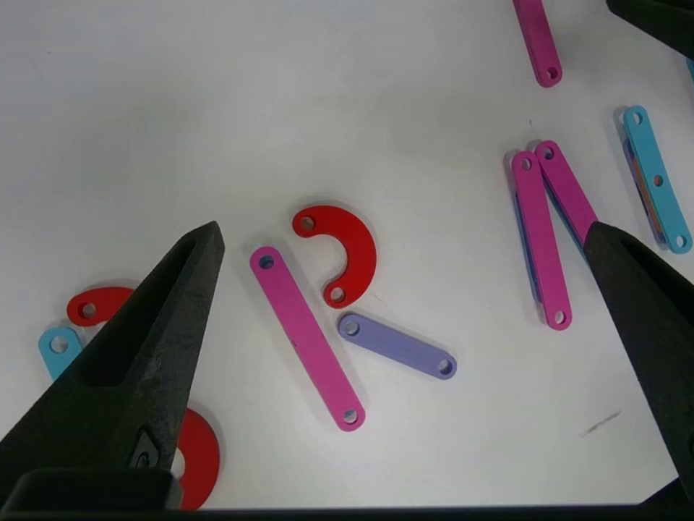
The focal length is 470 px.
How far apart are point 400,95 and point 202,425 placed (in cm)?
25.0

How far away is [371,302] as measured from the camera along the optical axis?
0.314 meters

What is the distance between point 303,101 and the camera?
1.009ft

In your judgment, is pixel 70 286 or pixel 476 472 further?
pixel 476 472

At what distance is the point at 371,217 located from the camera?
12.37 inches

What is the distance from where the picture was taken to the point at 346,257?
0.311 metres

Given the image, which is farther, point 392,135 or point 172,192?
point 392,135

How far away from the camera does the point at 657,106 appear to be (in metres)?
0.353

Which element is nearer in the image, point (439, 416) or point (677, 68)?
point (439, 416)

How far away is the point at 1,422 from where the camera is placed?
27.7 cm

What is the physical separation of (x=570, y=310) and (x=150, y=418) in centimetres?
31.3

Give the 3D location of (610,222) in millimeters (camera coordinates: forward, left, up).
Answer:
(345, -202, 29)

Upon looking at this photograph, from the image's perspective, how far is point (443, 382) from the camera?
0.322m

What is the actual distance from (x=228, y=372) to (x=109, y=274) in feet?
0.305

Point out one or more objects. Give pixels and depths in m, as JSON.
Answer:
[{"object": "red curve", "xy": [361, 253], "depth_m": 0.307}, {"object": "purple strip", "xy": [395, 345], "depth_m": 0.311}, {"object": "pink strip", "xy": [306, 339], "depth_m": 0.297}]

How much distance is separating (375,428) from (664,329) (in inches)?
9.91

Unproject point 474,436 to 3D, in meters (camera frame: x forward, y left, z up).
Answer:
(0.325, -0.091, -0.125)

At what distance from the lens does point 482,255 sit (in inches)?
12.89
